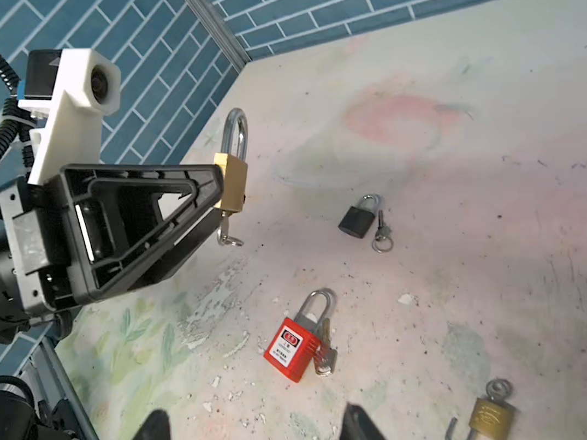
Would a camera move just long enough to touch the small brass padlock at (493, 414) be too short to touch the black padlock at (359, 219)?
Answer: Yes.
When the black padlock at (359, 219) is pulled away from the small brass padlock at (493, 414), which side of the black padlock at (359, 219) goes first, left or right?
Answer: Left.
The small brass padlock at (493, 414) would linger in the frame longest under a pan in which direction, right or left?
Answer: Right.
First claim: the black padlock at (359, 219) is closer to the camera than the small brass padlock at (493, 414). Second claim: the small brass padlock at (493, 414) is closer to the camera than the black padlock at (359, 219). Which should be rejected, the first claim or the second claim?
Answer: The first claim.
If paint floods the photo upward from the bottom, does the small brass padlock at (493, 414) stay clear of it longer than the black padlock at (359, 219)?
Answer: No.
